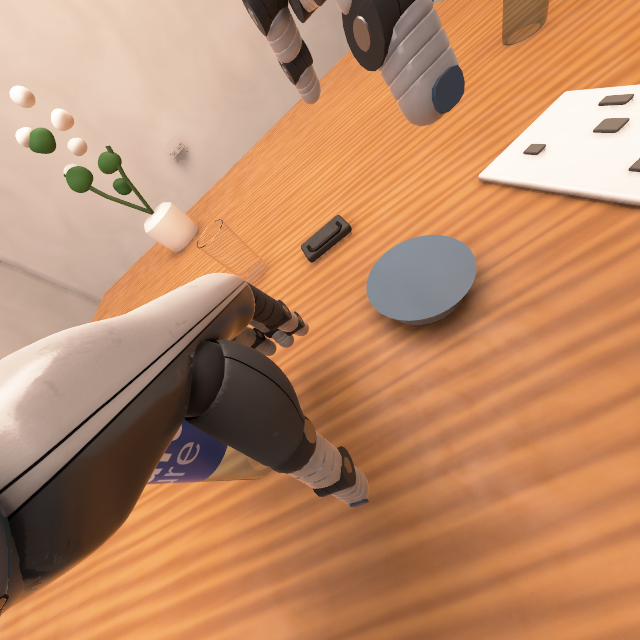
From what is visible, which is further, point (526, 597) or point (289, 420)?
point (526, 597)

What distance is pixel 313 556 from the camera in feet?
0.772

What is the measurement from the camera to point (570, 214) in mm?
257

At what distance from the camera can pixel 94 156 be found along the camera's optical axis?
1658 millimetres

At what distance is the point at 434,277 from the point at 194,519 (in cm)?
45.0

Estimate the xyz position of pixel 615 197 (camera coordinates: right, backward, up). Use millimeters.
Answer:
(294, -235, 122)

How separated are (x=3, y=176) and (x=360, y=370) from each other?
8.890 ft

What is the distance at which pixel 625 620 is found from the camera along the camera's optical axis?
0.139 m

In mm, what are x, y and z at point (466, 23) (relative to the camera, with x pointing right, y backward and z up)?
(360, -582, 729)

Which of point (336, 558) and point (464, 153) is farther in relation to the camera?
point (464, 153)

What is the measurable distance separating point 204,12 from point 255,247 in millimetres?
1901

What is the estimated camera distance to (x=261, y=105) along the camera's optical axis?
5.817ft

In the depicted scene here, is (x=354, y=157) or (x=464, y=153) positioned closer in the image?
(x=464, y=153)

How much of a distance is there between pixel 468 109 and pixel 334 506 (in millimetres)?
653

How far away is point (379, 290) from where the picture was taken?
0.994ft

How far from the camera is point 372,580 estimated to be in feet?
0.671

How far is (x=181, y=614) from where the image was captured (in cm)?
27.7

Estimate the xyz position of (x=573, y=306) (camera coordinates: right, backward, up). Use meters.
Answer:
(0.235, -0.219, 0.013)

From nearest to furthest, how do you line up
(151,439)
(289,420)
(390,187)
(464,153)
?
(151,439), (289,420), (464,153), (390,187)

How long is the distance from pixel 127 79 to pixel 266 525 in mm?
2411

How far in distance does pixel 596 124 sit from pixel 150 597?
0.806 metres

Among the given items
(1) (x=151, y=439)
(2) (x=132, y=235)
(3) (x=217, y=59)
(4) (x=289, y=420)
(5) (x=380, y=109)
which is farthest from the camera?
(2) (x=132, y=235)

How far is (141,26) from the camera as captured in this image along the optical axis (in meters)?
1.373
